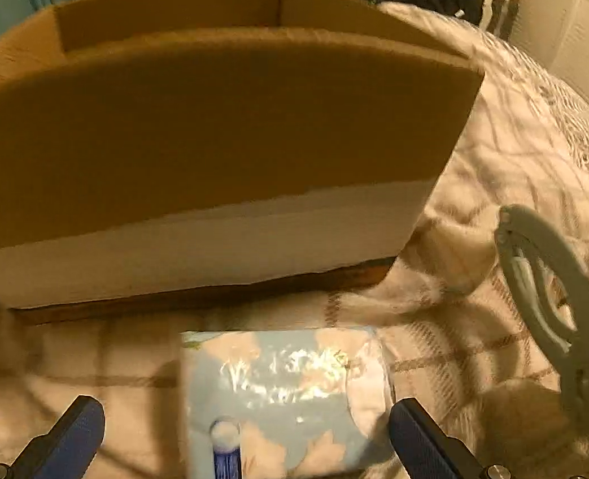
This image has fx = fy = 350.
Report the depth value at the surface at (200, 20). Reply in plain English.
Answer: Its depth is about 22.4 centimeters.
Camera-to-surface at (352, 305) range? Reply in plain English.
Answer: Around 14.7 centimeters.
Estimate how far from the lens the surface at (125, 181) is. Reply in plain English.
Answer: Approximately 8.0 centimeters.
